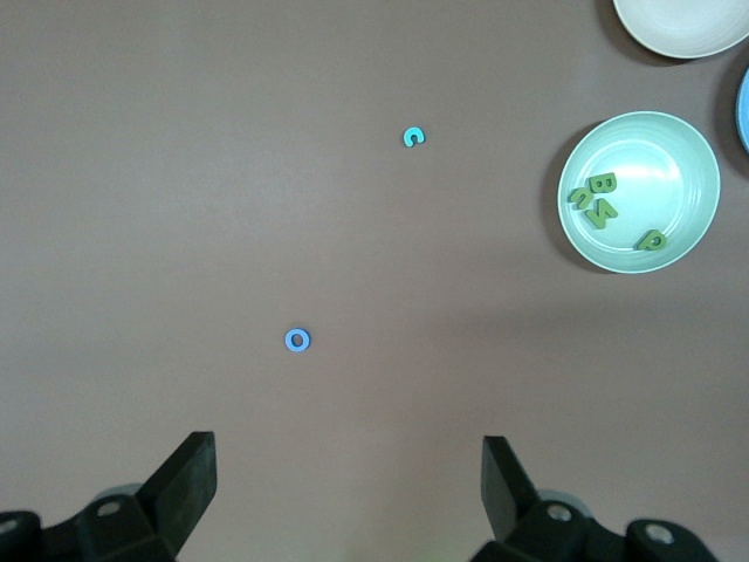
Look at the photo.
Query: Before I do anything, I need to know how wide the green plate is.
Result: 194 mm
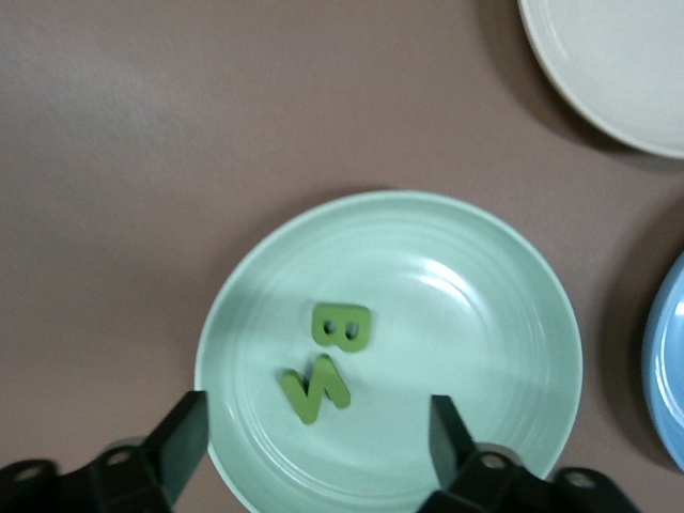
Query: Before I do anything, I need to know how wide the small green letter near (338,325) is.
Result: 31 mm
